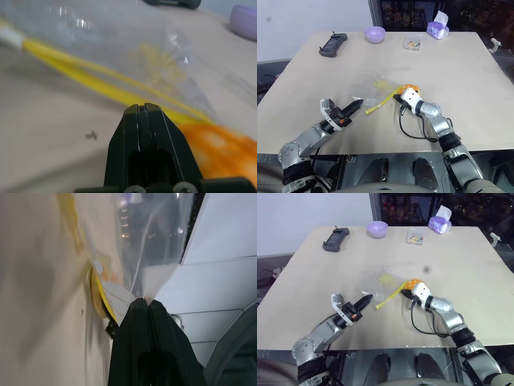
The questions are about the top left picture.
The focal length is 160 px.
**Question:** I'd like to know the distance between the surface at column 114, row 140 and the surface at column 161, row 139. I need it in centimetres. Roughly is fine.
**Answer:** about 2 centimeters

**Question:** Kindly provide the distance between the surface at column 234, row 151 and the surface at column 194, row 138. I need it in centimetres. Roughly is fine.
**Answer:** about 2 centimeters

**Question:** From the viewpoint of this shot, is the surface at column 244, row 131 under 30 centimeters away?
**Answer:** yep

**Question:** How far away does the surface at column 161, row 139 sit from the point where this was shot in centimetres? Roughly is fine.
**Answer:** about 6 centimeters

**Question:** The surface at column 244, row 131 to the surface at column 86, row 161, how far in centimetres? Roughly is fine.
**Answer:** about 15 centimeters

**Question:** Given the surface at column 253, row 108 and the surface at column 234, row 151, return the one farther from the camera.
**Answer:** the surface at column 253, row 108

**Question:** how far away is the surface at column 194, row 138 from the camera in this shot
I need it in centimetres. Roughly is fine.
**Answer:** about 9 centimeters

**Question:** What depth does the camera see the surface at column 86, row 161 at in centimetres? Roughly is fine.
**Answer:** about 10 centimeters

